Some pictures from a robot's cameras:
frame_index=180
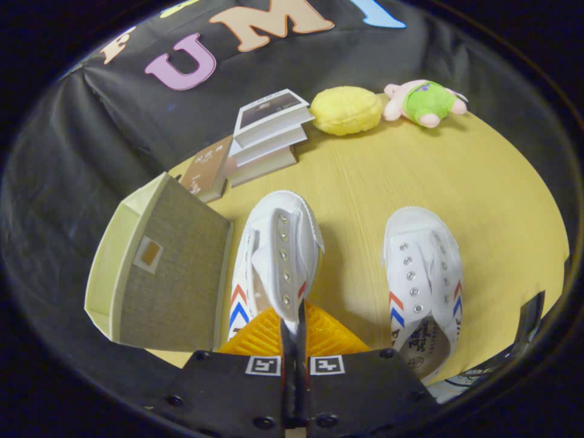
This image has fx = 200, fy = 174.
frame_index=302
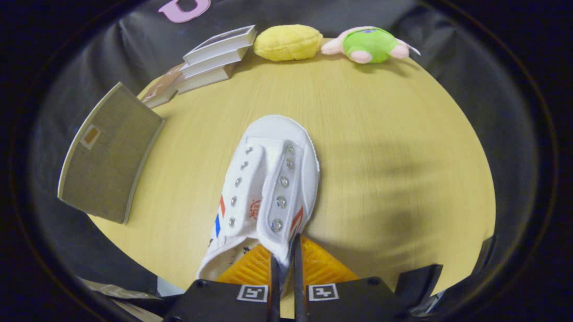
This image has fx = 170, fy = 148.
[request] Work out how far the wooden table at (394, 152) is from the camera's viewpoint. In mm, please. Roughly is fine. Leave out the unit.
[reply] 195
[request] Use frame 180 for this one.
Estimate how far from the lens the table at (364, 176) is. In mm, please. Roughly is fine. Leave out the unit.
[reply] 314
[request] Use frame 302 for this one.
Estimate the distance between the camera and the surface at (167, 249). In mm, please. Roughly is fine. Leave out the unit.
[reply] 179
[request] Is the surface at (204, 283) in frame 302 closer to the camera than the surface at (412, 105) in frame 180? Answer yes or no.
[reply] Yes
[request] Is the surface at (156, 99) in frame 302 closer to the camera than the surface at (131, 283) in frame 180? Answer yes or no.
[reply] No
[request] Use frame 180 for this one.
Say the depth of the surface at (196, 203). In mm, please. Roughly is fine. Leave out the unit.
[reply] 296
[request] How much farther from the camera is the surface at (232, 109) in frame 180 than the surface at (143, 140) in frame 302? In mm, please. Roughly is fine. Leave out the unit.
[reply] 394
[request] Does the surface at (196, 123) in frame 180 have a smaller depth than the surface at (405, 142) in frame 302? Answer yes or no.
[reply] No
